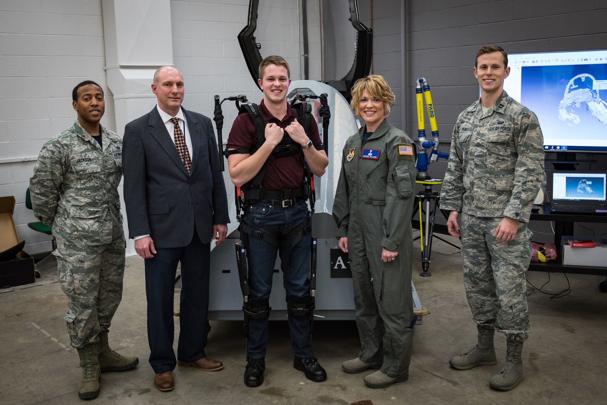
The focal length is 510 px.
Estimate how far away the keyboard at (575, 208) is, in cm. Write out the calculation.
Edges: (550, 208), (606, 209)
Actual size ≈ 35.7 cm
Apparent size = √((606 - 550)² + (209 - 208)²) = 56 px
Distance from the camera = focal length × actual size / apparent size = 510 × 35.7 / 56 = 325.1 cm
